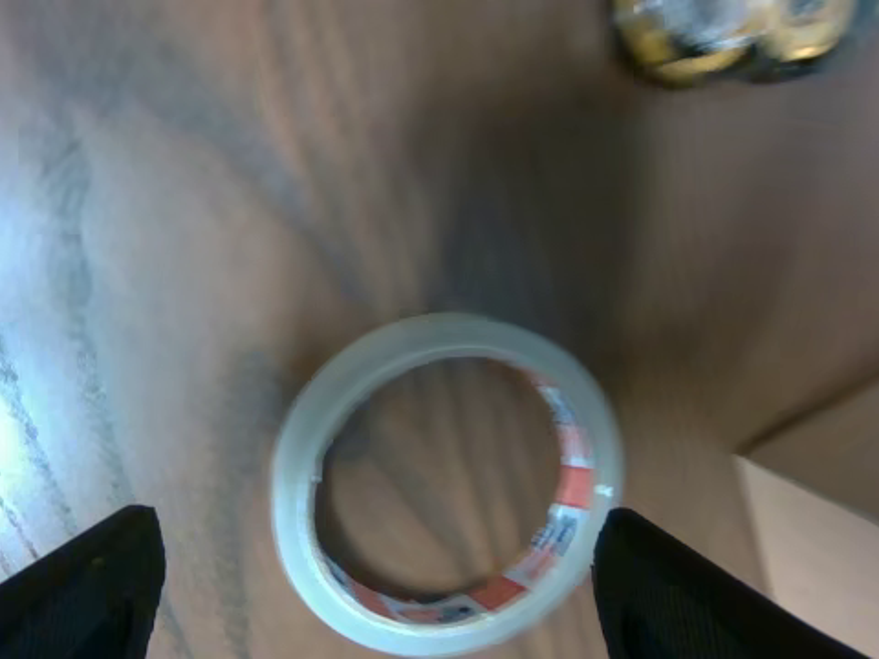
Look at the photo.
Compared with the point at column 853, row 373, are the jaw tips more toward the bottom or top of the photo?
bottom
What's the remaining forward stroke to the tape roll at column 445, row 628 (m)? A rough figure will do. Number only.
0.05
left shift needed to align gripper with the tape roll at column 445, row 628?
no
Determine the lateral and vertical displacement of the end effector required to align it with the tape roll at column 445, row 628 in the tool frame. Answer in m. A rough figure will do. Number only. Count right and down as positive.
[0.02, 0.08]
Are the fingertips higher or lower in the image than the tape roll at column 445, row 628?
higher
